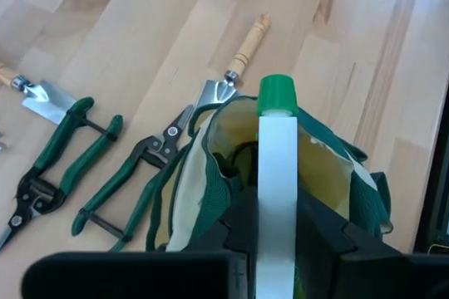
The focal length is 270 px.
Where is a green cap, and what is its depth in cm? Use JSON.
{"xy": [277, 96], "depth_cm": 9.7}
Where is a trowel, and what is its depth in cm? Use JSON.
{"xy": [48, 100], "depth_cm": 28.0}
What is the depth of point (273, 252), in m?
0.092
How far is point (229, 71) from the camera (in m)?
0.298
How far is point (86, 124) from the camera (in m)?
0.278
